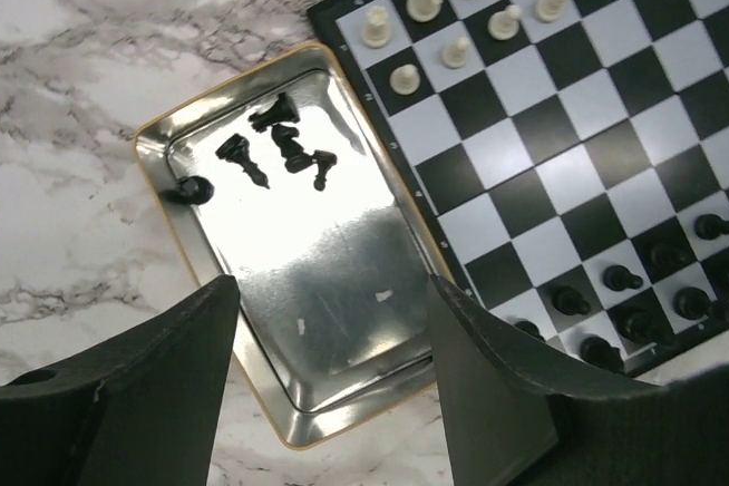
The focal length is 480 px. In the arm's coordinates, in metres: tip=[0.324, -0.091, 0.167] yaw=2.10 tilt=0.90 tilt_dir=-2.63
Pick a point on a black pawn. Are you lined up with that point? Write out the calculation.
Black pawn: pixel (712, 226)
Spot straight below the gripper: (337, 260)
Offset right in the picture ≈ 0.217 m
Offset up in the picture ≈ 0.019 m
Picture right, in the arm's axes = (cos(yaw), sin(yaw)) = (cos(2.10), sin(2.10)) = (-0.505, 0.863)
Picture up, in the arm's axes = (-sin(yaw), cos(yaw)) = (-0.863, -0.505)
Move = offset right * picture right + offset up * picture up = 0.217 * (-0.505, 0.863) + 0.019 * (-0.863, -0.505) = (-0.126, 0.178) m
Target = tip + move = (0.324, -0.091) + (-0.126, 0.178) = (0.198, 0.087) m
Distance to move = sqrt((-0.126)^2 + 0.178^2) = 0.218 m
Lined up (within 0.02 m)? 0.218 >= 0.02, so no
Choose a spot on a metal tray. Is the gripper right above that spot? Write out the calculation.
Metal tray: pixel (328, 254)
Spot straight below the gripper: (337, 260)
Offset right in the picture ≈ -0.005 m
Offset up in the picture ≈ 0.004 m
Picture right, in the arm's axes = (cos(yaw), sin(yaw)) = (cos(2.10), sin(2.10)) = (-0.505, 0.863)
Picture up, in the arm's axes = (-sin(yaw), cos(yaw)) = (-0.863, -0.505)
Move = offset right * picture right + offset up * picture up = -0.005 * (-0.505, 0.863) + 0.004 * (-0.863, -0.505) = (-0.001, -0.006) m
Target = tip + move = (0.324, -0.091) + (-0.001, -0.006) = (0.323, -0.097) m
Distance to move = sqrt((-0.001)^2 + (-0.006)^2) = 0.006 m
Lined up (within 0.02 m)? 0.006 < 0.02, so yes
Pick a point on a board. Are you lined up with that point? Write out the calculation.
Board: pixel (614, 123)
Spot straight below the gripper: (337, 260)
Offset right in the picture ≈ 0.164 m
Offset up in the picture ≈ 0.080 m
Picture right, in the arm's axes = (cos(yaw), sin(yaw)) = (cos(2.10), sin(2.10)) = (-0.505, 0.863)
Picture up, in the arm's axes = (-sin(yaw), cos(yaw)) = (-0.863, -0.505)
Move = offset right * picture right + offset up * picture up = 0.164 * (-0.505, 0.863) + 0.080 * (-0.863, -0.505) = (-0.152, 0.101) m
Target = tip + move = (0.324, -0.091) + (-0.152, 0.101) = (0.172, 0.010) m
Distance to move = sqrt((-0.152)^2 + 0.101^2) = 0.182 m
Lined up (within 0.02 m)? 0.182 >= 0.02, so no
